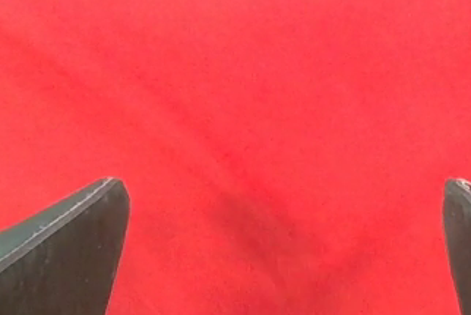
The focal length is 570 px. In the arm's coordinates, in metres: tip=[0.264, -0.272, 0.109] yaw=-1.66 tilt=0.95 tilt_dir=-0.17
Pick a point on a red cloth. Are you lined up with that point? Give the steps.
Red cloth: at (285, 43)
Going straight down, the gripper lands at: (264, 179)
Gap right in the picture ≈ 0.009 m
Gap up in the picture ≈ 0.059 m
Picture right, in the arm's axes = (cos(yaw), sin(yaw)) = (cos(-1.66), sin(-1.66)) = (-0.089, -0.996)
Picture up, in the arm's axes = (-sin(yaw), cos(yaw)) = (0.996, -0.089)
Move = gap right × picture right + gap up × picture up = 0.009 × (-0.089, -0.996) + 0.059 × (0.996, -0.089) = (0.058, -0.014) m
Goal = tip + move = (0.264, -0.272) + (0.058, -0.014) = (0.322, -0.286) m
Length of the move = √(0.058² + (-0.014)²) = 0.060 m
Lined up (within 0.02 m)? 0.060 ≥ 0.02, so no
